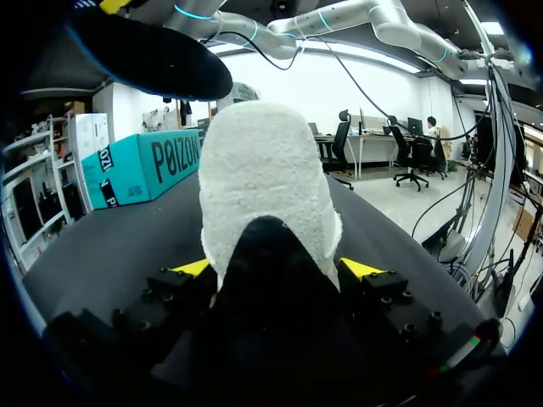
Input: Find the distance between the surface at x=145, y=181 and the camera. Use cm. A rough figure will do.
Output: about 32 centimeters
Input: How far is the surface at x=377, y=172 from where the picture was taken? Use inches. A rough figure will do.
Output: about 125 inches
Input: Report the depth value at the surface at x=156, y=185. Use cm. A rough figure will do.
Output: about 36 centimeters
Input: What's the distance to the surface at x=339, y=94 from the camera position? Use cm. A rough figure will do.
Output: about 285 centimeters
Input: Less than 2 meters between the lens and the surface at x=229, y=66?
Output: no
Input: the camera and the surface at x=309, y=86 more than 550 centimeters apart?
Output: no
